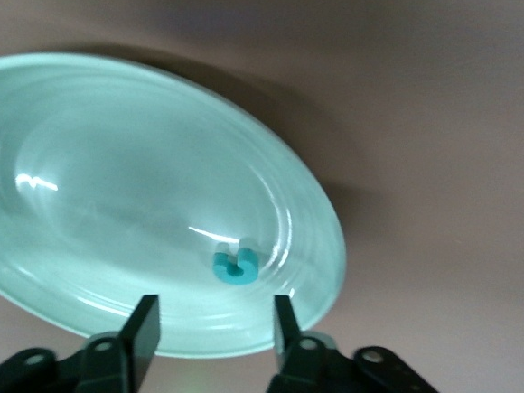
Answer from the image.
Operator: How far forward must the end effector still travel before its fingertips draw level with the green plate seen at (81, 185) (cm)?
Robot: 1.6 centimeters along the approach axis.
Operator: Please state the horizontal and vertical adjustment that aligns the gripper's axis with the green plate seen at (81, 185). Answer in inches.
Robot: The gripper should go 2.7 inches left and 2.3 inches up.
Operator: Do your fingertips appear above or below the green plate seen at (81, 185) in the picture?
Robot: The fingertips appear below the green plate seen at (81, 185) in the picture.
